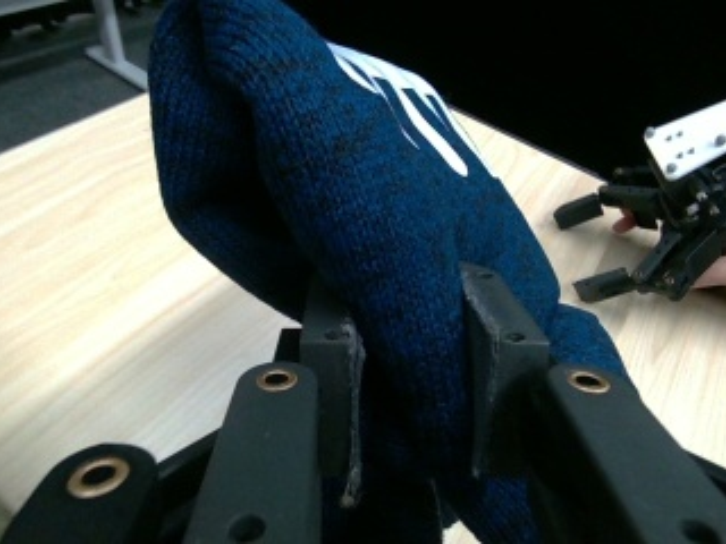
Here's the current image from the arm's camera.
**Question:** Which one is more distant from the lens: the bunched knit located at [411, 282] or the point at [189, 268]? Reply in plain English.
**Answer:** Looks like the point at [189, 268].

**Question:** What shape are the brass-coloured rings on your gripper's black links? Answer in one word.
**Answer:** Round

**Question:** how far away is the point at [162, 347] from the bunched knit located at [411, 282]
Reply in plain English.
**Answer:** 27.8 centimeters

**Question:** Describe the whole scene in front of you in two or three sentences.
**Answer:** My black gripper jaws are holding a bunched, dark blue knitted item with a white print on it, above a light wooden table. To the right, another black gripper with a white plate reaches in, with part of a person's hand visible behind it. The background is dark, with a bit of grey floor and a light-coloured leg at the top left.

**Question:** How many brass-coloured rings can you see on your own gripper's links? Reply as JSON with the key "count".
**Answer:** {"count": 3}

